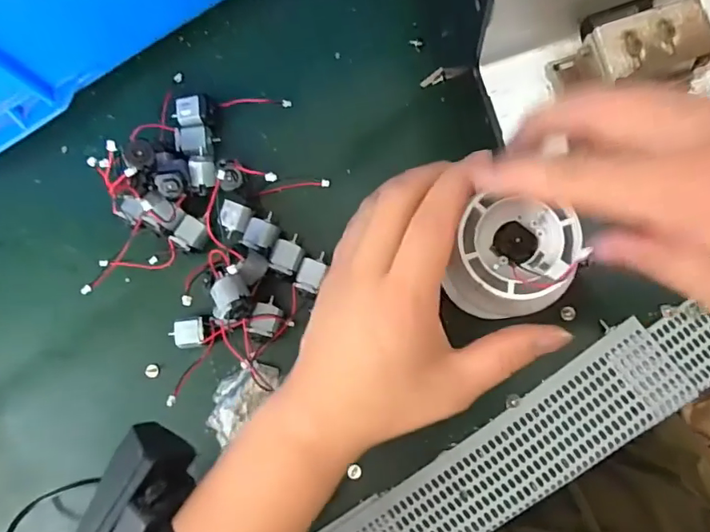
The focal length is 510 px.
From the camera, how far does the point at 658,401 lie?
28.2cm

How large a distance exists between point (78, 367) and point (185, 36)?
23.1 cm

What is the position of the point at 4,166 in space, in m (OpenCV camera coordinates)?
(-0.234, -0.067, 0.352)

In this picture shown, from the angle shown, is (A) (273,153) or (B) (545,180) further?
(A) (273,153)

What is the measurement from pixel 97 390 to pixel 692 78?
380 millimetres

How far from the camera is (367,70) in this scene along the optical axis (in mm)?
334

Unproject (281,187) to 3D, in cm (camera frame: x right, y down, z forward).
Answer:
(-4.6, -5.0, 33.0)

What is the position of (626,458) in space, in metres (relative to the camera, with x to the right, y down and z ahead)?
(0.205, 0.146, 0.376)

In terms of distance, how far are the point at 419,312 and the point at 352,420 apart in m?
0.054

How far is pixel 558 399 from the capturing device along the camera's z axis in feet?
0.963

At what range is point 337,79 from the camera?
0.336m

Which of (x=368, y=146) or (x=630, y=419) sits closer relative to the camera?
(x=630, y=419)

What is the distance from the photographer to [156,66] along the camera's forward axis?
1.147 feet

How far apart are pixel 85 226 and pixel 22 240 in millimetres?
41

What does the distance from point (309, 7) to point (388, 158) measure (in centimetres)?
11.7

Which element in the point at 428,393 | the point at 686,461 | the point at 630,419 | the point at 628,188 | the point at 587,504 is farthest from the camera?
the point at 686,461

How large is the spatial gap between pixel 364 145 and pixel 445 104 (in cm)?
5.8

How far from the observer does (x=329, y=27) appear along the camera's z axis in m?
0.340

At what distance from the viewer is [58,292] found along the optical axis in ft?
1.137

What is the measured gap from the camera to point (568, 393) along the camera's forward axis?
29.3cm

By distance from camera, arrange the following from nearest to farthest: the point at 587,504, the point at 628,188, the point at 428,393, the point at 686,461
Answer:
1. the point at 628,188
2. the point at 428,393
3. the point at 587,504
4. the point at 686,461

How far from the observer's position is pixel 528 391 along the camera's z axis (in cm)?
29.6
